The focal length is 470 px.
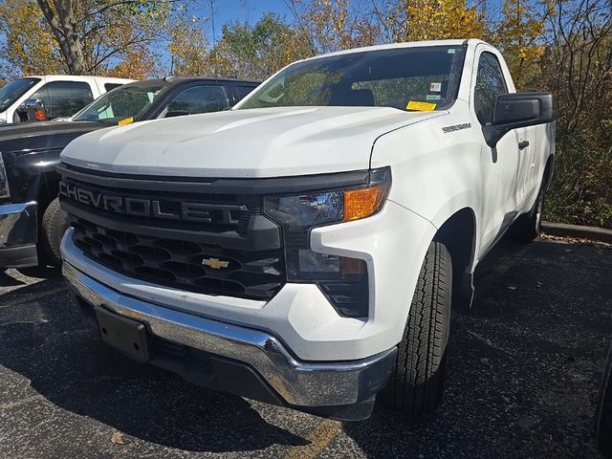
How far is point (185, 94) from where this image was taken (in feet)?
15.9

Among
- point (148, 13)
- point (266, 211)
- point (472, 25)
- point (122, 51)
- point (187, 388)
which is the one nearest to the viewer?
point (266, 211)

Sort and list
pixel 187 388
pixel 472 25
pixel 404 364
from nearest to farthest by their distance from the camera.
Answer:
pixel 404 364 < pixel 187 388 < pixel 472 25

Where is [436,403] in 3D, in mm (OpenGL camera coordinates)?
(589, -783, -2098)

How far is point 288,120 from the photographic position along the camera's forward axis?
203 centimetres

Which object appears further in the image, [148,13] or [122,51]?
[122,51]

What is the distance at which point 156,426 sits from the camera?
2.13m

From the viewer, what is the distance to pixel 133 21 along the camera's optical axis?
43.9 feet

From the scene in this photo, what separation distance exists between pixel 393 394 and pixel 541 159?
3.02 meters

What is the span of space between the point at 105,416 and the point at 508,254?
3894mm

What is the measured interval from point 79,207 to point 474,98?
2135 mm

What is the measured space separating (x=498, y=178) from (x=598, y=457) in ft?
4.80

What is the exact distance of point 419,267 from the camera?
5.59 ft

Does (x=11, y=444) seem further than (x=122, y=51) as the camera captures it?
No

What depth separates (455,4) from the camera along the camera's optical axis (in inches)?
271

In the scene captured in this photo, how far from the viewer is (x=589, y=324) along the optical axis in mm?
3107

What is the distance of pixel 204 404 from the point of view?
2.28 metres

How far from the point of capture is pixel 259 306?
61.1 inches

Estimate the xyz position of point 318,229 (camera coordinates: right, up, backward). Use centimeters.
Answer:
(4, 0, -150)

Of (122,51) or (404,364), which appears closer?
(404,364)

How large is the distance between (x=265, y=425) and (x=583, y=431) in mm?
1418

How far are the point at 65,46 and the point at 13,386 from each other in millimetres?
9807

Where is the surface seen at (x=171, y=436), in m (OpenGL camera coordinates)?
(-0.60, -0.92, -2.06)
